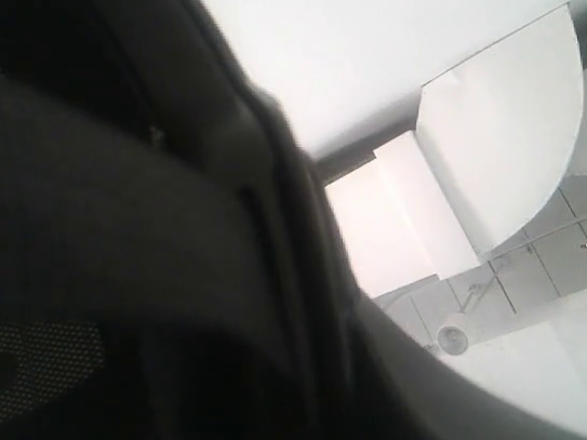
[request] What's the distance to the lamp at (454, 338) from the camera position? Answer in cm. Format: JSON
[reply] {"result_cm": 168.4}
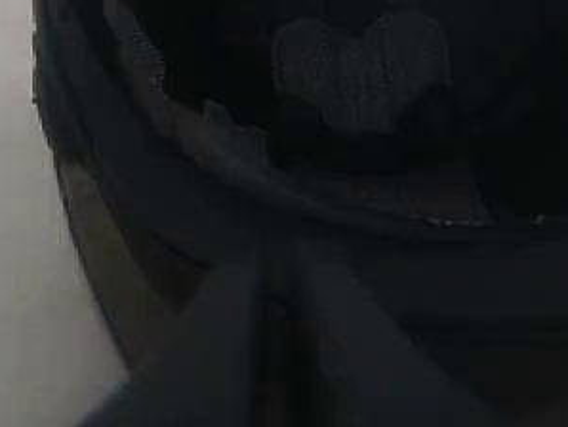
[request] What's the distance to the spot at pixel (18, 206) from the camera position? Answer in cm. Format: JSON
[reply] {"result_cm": 37.4}
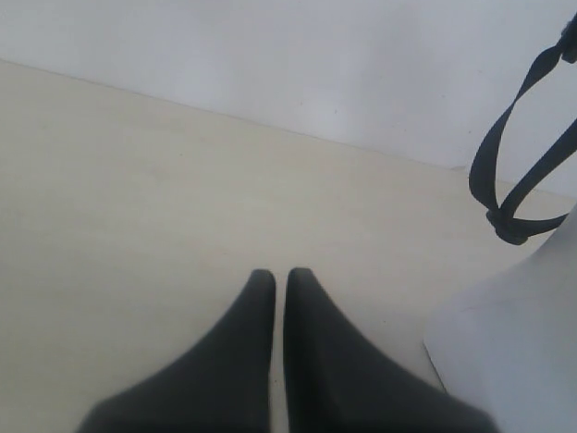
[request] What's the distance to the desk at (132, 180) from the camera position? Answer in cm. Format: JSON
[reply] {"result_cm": 46.3}
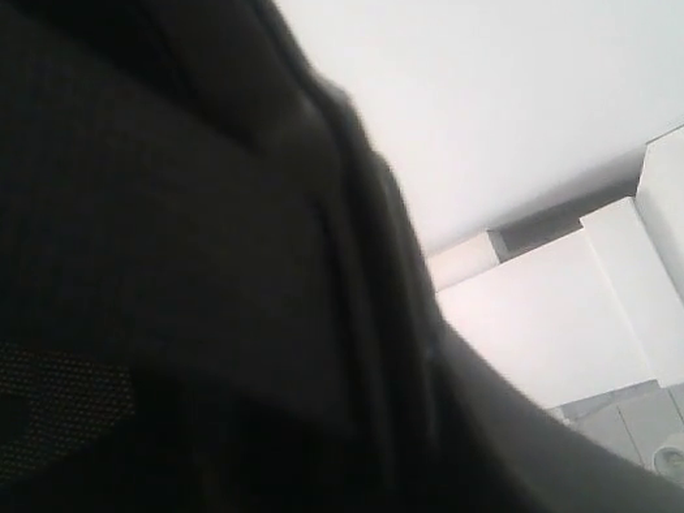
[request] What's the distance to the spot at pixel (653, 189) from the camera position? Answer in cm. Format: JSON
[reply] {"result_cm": 170.6}
